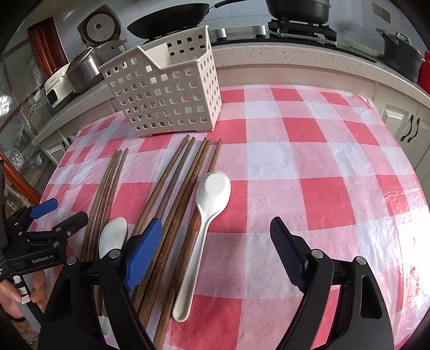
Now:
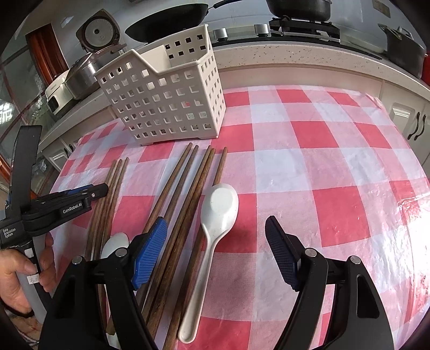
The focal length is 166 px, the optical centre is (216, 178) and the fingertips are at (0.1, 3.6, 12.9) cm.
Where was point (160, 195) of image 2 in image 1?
[158, 181]
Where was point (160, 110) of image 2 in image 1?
[160, 104]
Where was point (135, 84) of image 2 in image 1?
[138, 79]
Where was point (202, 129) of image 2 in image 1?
[199, 123]
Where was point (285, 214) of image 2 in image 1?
[273, 200]
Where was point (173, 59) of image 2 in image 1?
[174, 56]
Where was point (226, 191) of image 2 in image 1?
[219, 177]
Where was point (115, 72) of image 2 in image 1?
[120, 67]
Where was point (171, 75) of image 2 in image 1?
[173, 71]
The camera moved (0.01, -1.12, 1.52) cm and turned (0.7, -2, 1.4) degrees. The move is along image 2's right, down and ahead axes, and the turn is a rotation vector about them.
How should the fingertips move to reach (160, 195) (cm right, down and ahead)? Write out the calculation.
In image 1: (158, 181)
Lens distortion: small
Without the rotation = (158, 181) rotated by (-0.7, 2, -1.4) degrees = (165, 184)
Disparity in y = 184 − 195 = -11 px
Pixels from centre = 184 − 178 = 6 px
Depth = (focal length × move down − pixels from centre × move ahead) ÷ disparity = (166 × (-1.12) − 6 × 1.52) ÷ (-11) = (-185.92 − 9.12) ÷ (-11) = -195.04 ÷ (-11) = 17.7 cm
Right of the camera ≈ -6.2 cm
Down from the camera ≈ 1.9 cm
Offset = (right, down, depth) − fingertips = (-6.2, 1.9, 17.7) − (0.1, 3.6, 12.9) = (-6.3, -1.7, 4.8) cm
If I closed now, would that point be between the fingertips? no
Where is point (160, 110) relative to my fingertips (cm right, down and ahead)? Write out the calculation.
In image 1: (160, 104)
Lens distortion: too large to triangulate
Depth ≈ 19.3 cm
Right of the camera ≈ -7.2 cm
Down from the camera ≈ -8.6 cm
Offset = (right, down, depth) − fingertips = (-7.2, -8.6, 19.3) − (0.1, 3.6, 12.9) = (-7.3, -12.2, 6.4) cm
If I closed now, would that point be between the fingertips? no
